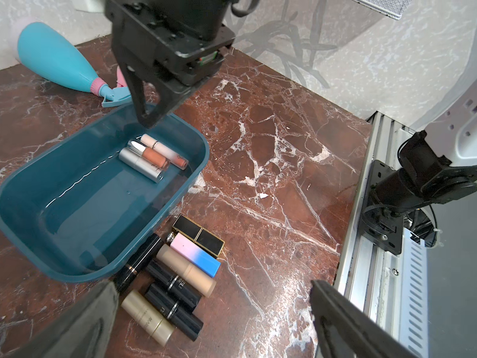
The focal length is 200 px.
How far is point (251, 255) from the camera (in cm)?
29.9
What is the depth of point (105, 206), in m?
0.295
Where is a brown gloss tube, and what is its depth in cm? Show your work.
Pixel: (199, 280)
Opposite edges: (159, 249), (212, 290)
Span in pixels = sqrt((212 - 159)**2 + (290 - 249)**2) = 67 px
True span ~ 8.3 cm
Distance = focal length * true span / span in pixels = 200 * 8.3 / 67 = 24.8 cm
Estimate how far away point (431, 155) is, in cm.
29.1
